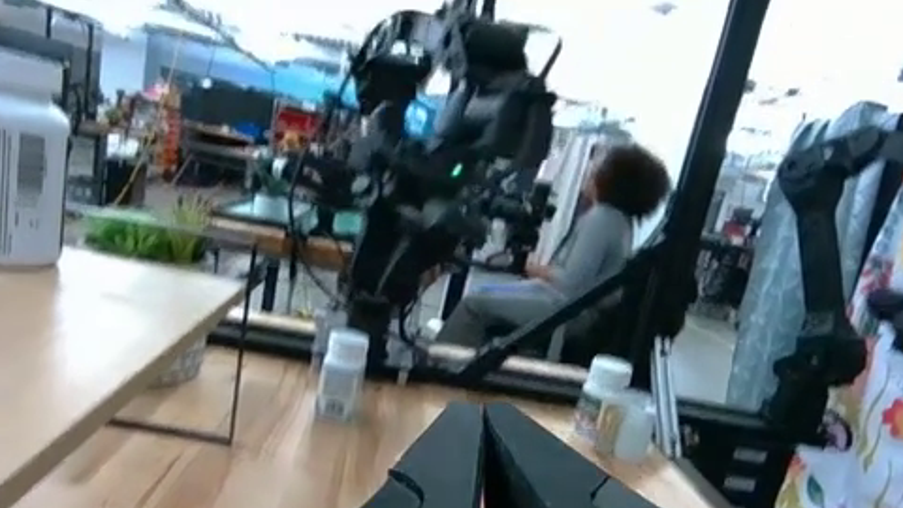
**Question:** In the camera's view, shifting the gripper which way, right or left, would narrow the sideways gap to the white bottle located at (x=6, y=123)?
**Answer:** left

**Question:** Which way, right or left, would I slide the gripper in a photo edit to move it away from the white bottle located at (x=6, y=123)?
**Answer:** right

